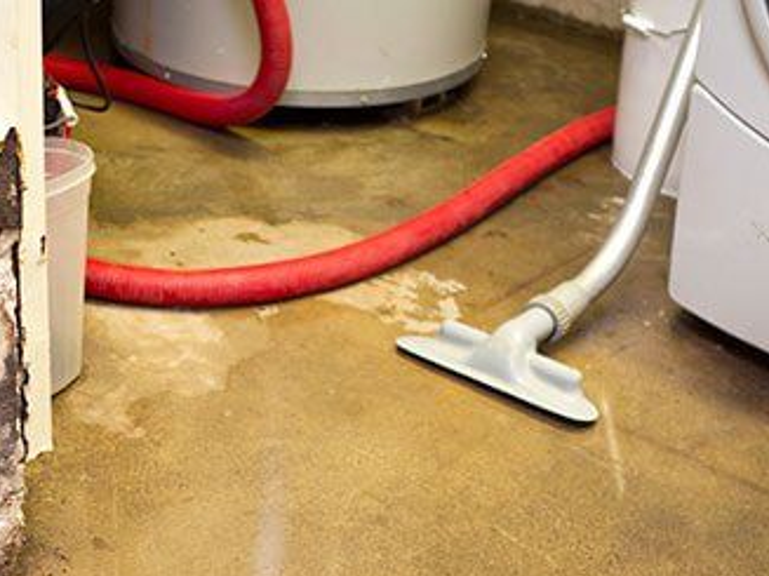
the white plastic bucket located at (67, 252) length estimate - 1 foot
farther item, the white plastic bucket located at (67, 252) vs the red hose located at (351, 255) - The red hose
